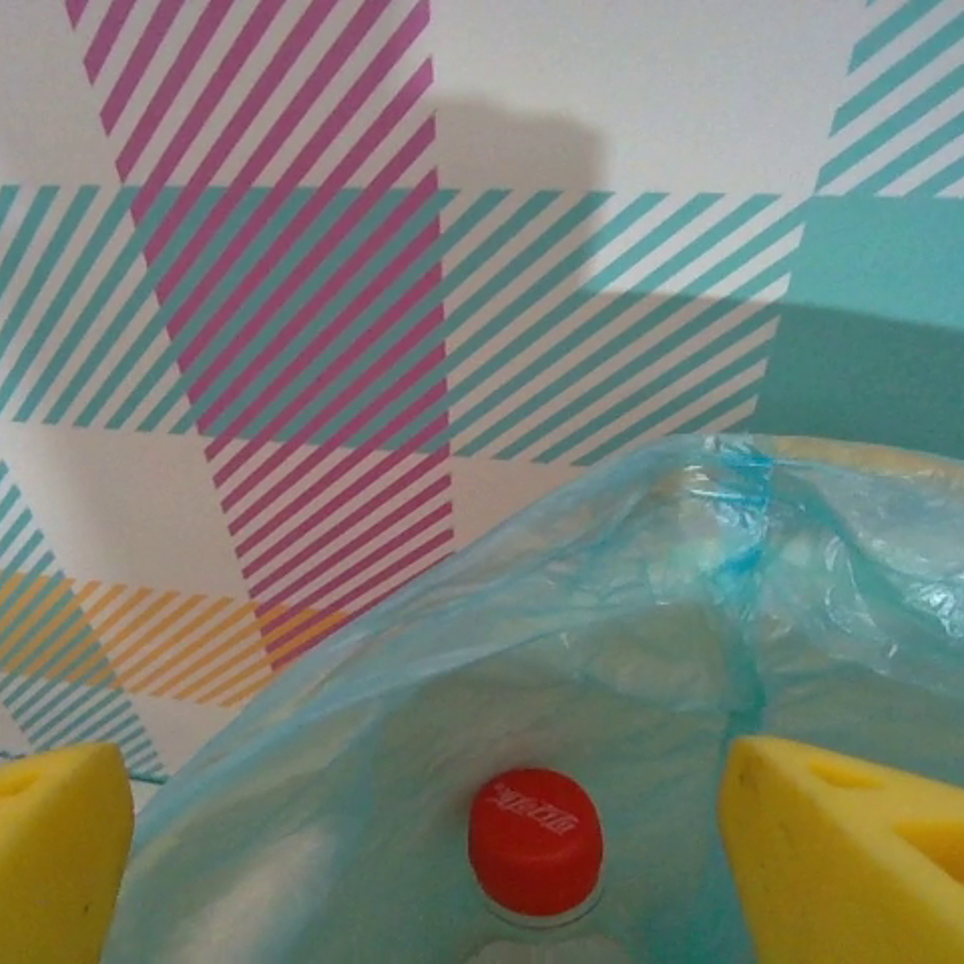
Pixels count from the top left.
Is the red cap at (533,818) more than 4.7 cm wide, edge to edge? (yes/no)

No.

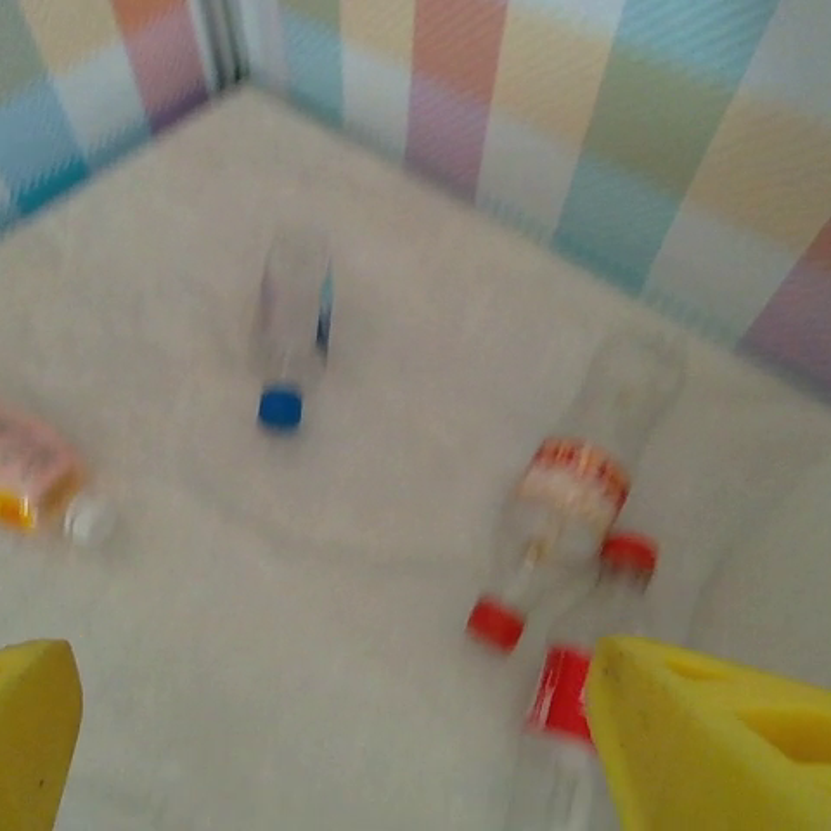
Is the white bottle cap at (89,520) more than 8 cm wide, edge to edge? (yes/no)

No.

